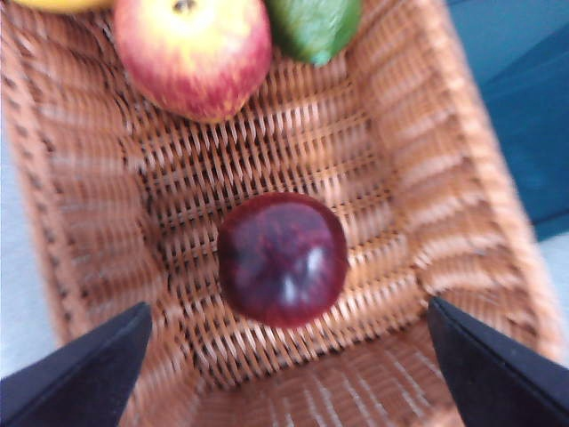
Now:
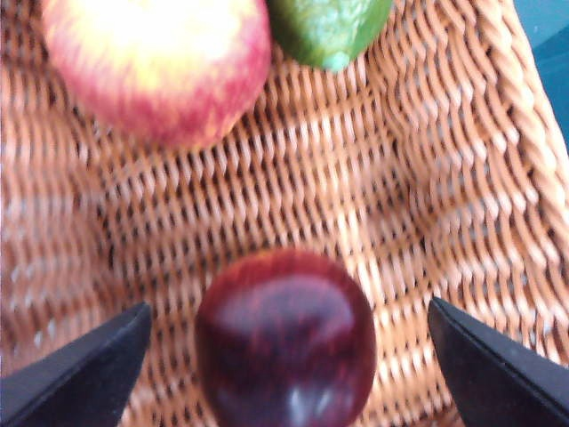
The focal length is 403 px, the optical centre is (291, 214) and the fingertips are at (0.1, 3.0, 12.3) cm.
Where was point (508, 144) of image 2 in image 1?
[447, 116]
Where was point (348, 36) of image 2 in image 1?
[329, 38]
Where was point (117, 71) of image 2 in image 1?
[168, 59]
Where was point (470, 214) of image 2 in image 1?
[423, 172]
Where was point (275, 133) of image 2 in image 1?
[275, 114]
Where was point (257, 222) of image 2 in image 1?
[261, 181]
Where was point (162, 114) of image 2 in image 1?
[196, 90]
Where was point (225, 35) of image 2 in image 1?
[240, 35]
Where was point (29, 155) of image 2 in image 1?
[93, 125]
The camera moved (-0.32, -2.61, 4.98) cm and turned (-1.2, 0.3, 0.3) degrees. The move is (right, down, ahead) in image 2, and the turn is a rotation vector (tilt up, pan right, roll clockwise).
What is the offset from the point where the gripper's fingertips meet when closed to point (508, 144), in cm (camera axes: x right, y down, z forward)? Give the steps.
In image 1: (447, 116)
Lens distortion: small
Without the rotation = (447, 116) rotated by (1.2, -0.3, -0.3) degrees = (445, 106)
Shift in x = 445 − 508 = -63 px
Pixels from centre = 445 − 291 = 154 px
Depth = (focal length × move right − pixels from centre × move ahead) / shift = (403 × (-0.32) − 154 × 4.98) / (-63) = (-128.96 − 766.92) / (-63) = -895.88 / (-63) = 14.2 cm
Right of the camera = (x − centre x) × depth / focal length = (508 − 291) × 14.2 / 403 = 7.6 cm
Down from the camera = (y − centre y) × depth / focal length = (144 − 214) × 14.2 / 403 = -2.5 cm
From the fingertips = (right, down, depth) − fingertips = (7.6, -2.5, 14.2) − (0.1, 3.0, 12.3) = (7.5, -5.5, 1.9) cm
Between the fingers? no
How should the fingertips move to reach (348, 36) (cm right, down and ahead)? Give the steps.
In image 1: (329, 38)
Lens distortion: small
Without the rotation = (329, 38) rotated by (1.2, -0.3, -0.3) degrees = (326, 28)
Shift in x = 326 − 348 = -22 px
Pixels from centre = 326 − 291 = 35 px
Depth = (focal length × move right − pixels from centre × move ahead) / shift = (403 × (-0.32) − 35 × 4.98) / (-22) = (-128.96 − 174.3) / (-22) = -303.26 / (-22) = 13.8 cm
Right of the camera = (x − centre x) × depth / focal length = (348 − 291) × 13.8 / 403 = 2.0 cm
Down from the camera = (y − centre y) × depth / focal length = (36 − 214) × 13.8 / 403 = -6.1 cm
From the fingertips = (right, down, depth) − fingertips = (2.0, -6.1, 13.8) − (0.1, 3.0, 12.3) = (1.9, -9.1, 1.5) cm
Between the fingers? no
